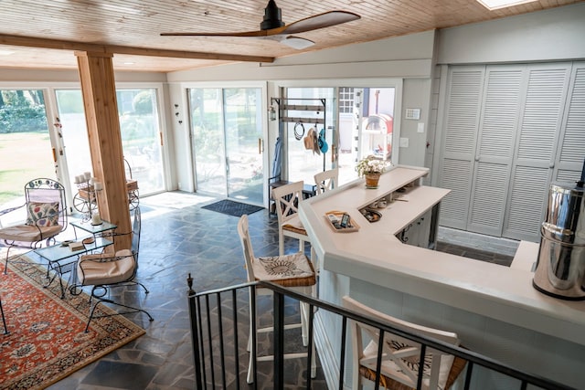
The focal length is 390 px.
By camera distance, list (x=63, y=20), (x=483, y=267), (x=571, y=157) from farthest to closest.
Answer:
1. (x=571, y=157)
2. (x=63, y=20)
3. (x=483, y=267)

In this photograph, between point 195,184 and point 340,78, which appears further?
point 195,184

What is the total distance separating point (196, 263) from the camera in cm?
484

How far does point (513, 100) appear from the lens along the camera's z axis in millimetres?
4754

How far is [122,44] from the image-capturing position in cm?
431

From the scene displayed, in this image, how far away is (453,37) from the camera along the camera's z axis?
4.88 m

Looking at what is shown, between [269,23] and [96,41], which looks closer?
[269,23]

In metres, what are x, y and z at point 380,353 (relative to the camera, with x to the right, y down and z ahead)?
(0.30, 0.54, 1.32)

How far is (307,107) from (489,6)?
294cm

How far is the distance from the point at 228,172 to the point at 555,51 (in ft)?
18.0

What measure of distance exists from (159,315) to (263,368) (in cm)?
129

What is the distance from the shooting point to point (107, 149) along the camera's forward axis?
453cm

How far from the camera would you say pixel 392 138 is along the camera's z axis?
5480 millimetres

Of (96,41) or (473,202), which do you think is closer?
(96,41)

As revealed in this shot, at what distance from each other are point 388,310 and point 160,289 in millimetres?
2889

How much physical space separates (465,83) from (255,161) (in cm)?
376

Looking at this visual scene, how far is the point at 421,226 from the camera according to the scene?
173 inches

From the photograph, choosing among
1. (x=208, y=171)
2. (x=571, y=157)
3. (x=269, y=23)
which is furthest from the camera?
(x=208, y=171)

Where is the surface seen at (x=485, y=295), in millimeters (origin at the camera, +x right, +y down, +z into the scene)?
(840, 437, 1694)

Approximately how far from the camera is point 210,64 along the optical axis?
279 inches

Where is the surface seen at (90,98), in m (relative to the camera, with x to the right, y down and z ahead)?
(-2.29, -1.10, 4.41)

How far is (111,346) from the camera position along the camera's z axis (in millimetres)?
3287

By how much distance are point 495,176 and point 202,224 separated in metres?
4.32
